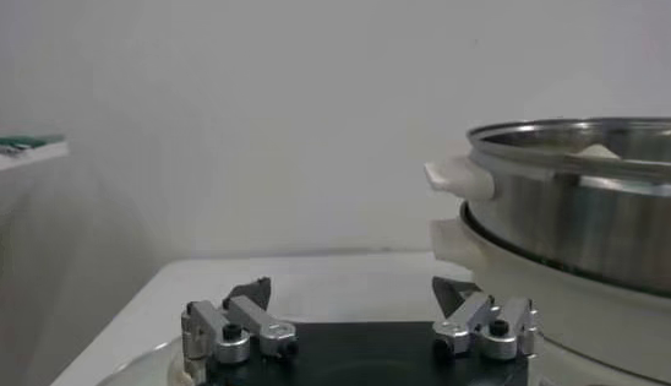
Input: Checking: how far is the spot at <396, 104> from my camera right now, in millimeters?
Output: The spot at <396, 104> sits about 616 mm away.
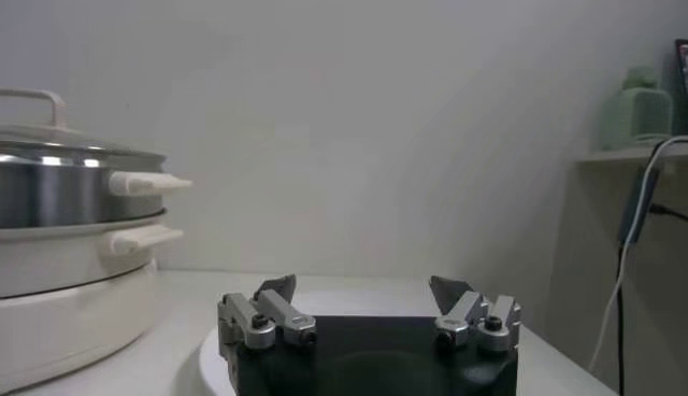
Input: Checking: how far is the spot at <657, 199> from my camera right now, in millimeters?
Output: The spot at <657, 199> sits about 778 mm away.
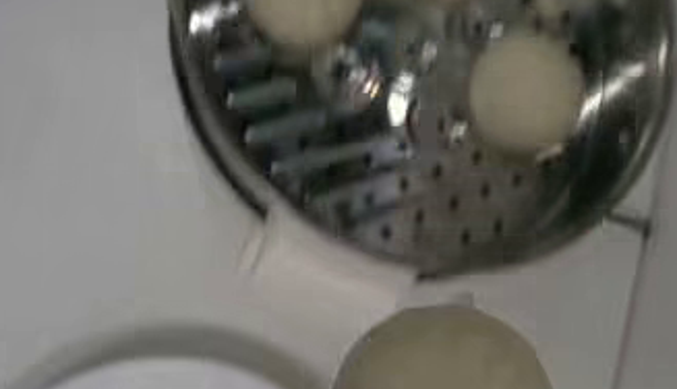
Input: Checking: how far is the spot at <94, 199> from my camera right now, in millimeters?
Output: The spot at <94, 199> sits about 529 mm away.
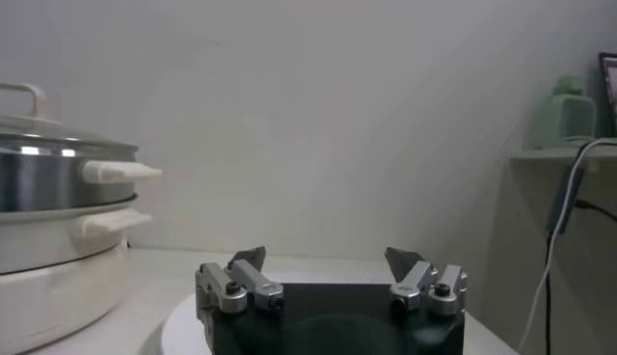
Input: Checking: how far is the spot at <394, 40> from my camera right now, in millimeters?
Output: The spot at <394, 40> sits about 728 mm away.
